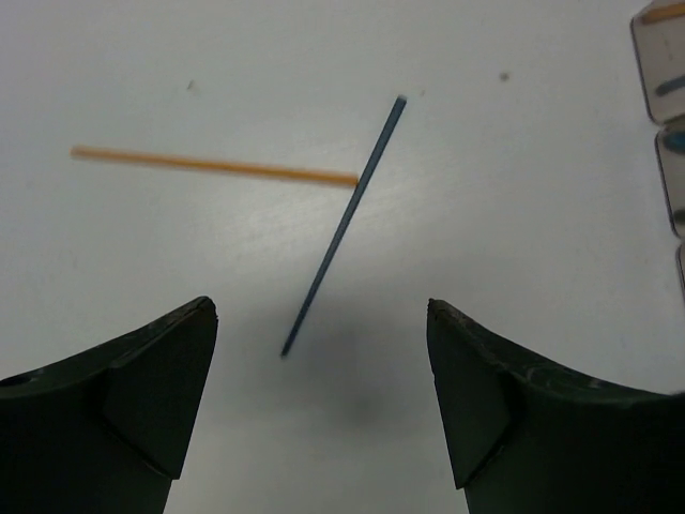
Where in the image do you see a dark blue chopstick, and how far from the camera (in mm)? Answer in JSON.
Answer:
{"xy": [343, 227], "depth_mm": 279}

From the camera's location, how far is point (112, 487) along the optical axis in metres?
0.083

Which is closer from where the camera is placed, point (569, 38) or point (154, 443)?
point (154, 443)

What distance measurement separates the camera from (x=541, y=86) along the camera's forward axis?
279 millimetres

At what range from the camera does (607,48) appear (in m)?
0.278

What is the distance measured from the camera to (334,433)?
283mm

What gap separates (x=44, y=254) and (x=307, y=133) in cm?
19.4

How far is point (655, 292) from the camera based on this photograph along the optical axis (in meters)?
0.283

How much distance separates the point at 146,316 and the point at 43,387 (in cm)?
22.3

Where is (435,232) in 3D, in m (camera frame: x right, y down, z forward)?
(0.067, -0.019, 0.281)

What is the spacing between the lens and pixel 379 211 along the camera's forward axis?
28.0 centimetres

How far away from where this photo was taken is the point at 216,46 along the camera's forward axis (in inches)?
10.86

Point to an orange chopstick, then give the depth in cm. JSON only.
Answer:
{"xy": [213, 166], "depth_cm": 27.8}

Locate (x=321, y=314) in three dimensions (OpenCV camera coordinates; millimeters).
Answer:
(-9, 35, 281)

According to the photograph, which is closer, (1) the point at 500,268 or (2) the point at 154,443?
(2) the point at 154,443

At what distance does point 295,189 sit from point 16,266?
19.4cm

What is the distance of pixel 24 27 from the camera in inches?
10.79

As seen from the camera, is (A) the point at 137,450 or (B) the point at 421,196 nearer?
(A) the point at 137,450

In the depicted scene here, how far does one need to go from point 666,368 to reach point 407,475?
0.630 feet
